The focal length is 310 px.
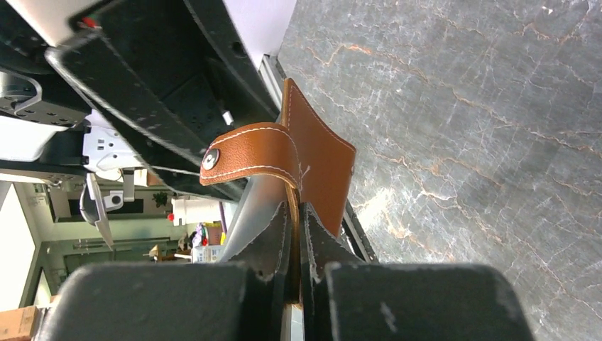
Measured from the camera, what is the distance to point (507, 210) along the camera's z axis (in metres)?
0.25

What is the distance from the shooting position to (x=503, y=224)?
25.0 cm

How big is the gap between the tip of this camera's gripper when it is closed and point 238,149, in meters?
0.05

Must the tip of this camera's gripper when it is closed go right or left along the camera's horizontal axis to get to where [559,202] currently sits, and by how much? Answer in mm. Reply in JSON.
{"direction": "right", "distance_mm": 187}

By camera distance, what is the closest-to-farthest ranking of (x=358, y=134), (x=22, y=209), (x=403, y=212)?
(x=403, y=212) → (x=358, y=134) → (x=22, y=209)

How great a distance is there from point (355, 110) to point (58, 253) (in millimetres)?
5354

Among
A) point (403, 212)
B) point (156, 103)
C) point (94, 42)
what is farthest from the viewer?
point (403, 212)

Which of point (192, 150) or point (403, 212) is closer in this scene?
point (192, 150)

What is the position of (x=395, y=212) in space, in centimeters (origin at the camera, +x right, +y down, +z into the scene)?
(11.2, 4.7, 35.7)

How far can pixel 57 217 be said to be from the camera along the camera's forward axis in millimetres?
4279

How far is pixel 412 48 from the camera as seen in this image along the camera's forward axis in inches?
13.44

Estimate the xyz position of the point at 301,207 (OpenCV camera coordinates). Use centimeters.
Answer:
(0.1, 1.5, 12.7)

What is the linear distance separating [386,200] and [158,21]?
0.994 ft

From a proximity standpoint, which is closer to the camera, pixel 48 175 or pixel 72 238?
pixel 48 175

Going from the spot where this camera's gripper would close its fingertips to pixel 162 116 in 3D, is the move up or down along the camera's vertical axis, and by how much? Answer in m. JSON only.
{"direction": "up", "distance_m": 0.045}

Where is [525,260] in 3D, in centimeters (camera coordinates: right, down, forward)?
(17.5, 6.8, 23.5)

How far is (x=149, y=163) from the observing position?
180 millimetres

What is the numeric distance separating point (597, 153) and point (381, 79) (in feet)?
0.76

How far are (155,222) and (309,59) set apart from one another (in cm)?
539.1

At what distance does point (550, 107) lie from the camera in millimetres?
223

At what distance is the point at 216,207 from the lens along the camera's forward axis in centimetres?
105.6

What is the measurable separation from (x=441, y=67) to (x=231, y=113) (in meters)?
0.23

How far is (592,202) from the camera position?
201 millimetres

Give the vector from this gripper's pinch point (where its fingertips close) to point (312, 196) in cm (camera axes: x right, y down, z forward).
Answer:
(0.8, -0.4, 1.3)

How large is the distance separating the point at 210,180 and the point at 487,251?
0.815 ft

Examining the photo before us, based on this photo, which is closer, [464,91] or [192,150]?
[192,150]

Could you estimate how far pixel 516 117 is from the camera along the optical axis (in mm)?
243
